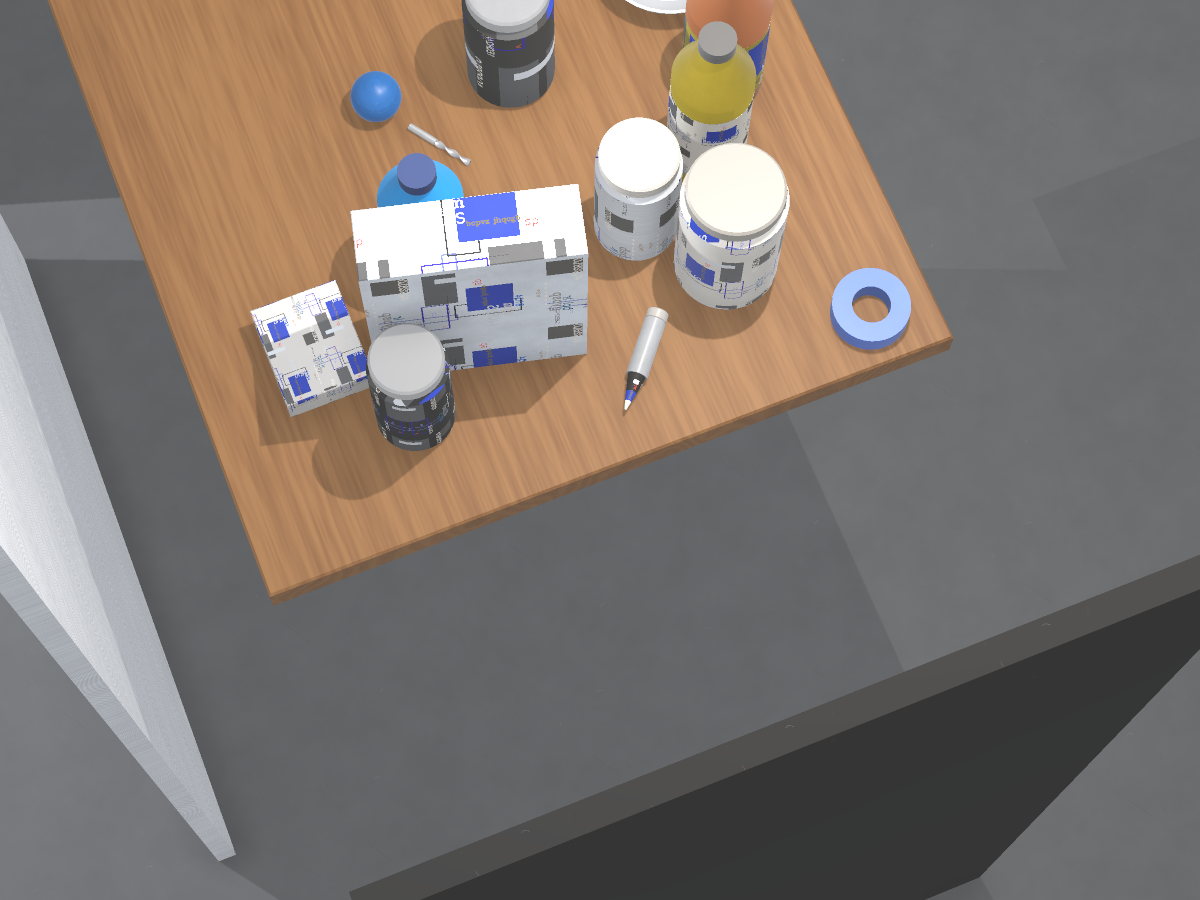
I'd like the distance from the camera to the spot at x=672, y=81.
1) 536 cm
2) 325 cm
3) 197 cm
3)
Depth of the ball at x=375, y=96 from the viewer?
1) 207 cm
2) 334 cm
1)
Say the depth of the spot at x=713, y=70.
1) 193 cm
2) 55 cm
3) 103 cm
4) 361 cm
1)
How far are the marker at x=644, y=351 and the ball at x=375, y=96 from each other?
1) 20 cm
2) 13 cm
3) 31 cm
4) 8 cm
3)
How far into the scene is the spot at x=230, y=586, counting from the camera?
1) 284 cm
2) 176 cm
1)
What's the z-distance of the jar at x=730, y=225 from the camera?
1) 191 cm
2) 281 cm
1)
